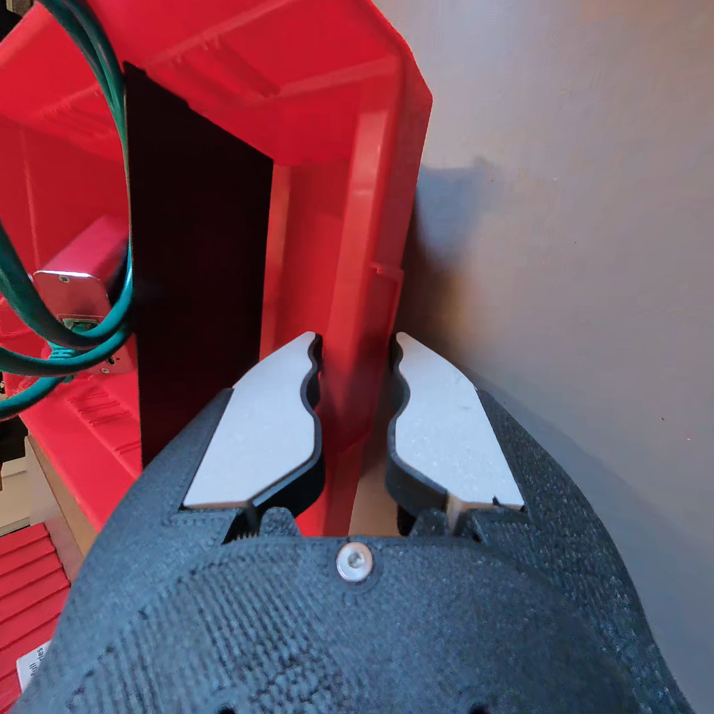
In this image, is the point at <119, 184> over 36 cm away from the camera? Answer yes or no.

no

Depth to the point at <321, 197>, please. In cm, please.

It's about 15.7 cm away.

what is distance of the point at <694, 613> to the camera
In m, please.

The depth is 0.106 m.

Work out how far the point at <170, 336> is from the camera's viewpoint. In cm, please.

It's roughly 14.7 cm from the lens.

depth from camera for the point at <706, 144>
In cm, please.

Maybe 9.1 cm.

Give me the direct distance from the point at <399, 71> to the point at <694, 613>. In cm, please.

~20.5 cm

